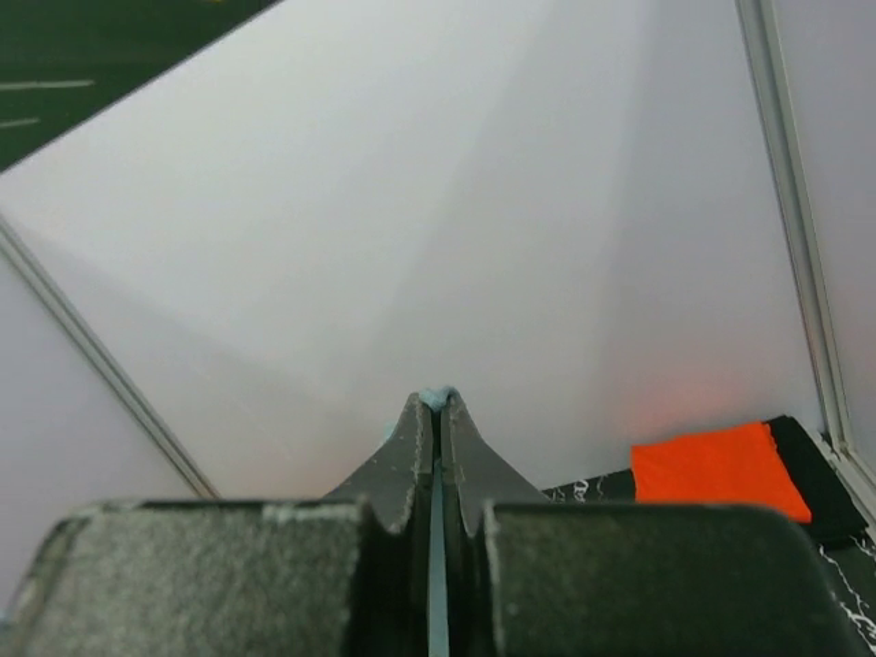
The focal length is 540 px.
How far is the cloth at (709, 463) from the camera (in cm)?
81.2
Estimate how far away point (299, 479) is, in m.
1.125
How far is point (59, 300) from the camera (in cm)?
98.3
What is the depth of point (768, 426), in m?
0.882
